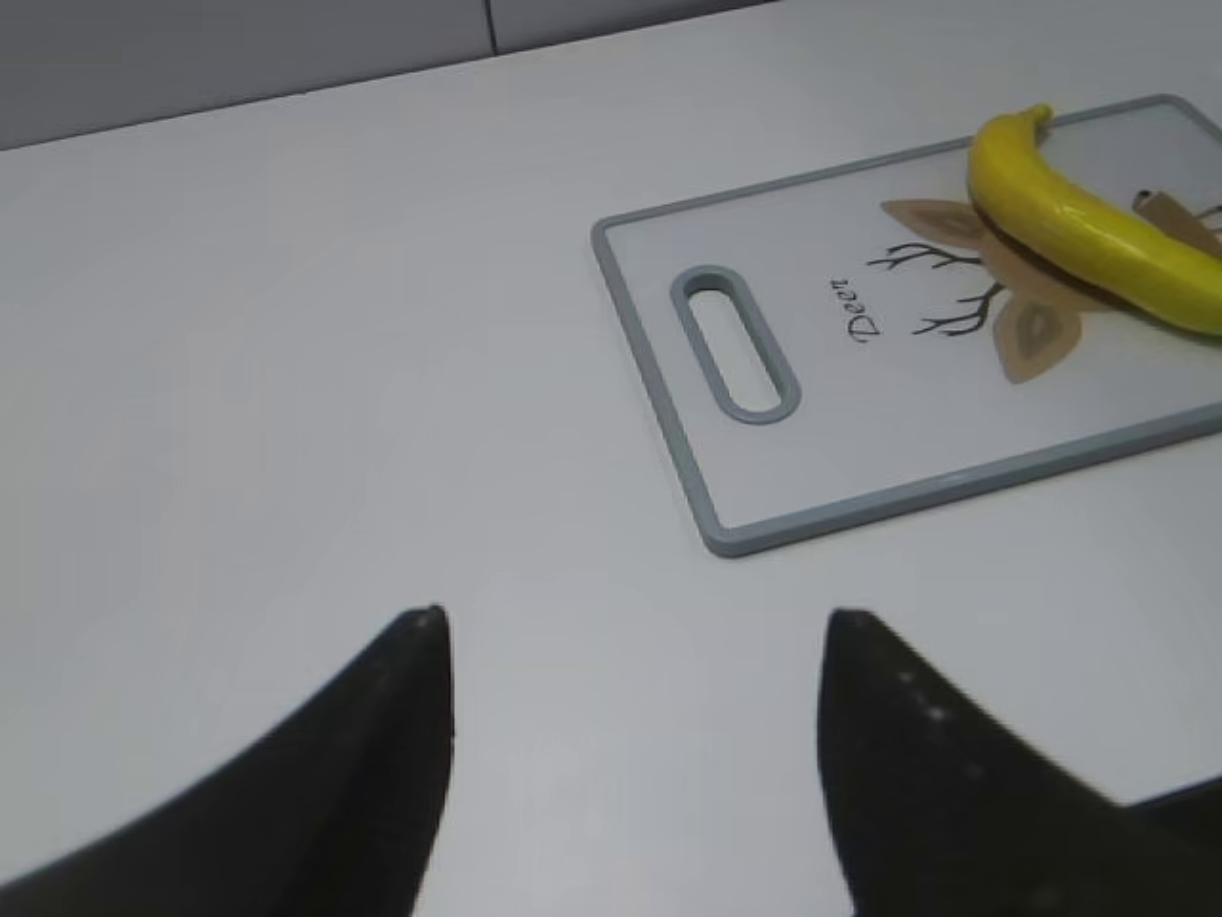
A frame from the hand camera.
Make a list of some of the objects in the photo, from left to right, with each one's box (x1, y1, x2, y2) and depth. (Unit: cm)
- white cutting board: [594, 96, 1222, 556], 49.0 cm
- yellow banana: [968, 105, 1222, 336], 44.7 cm

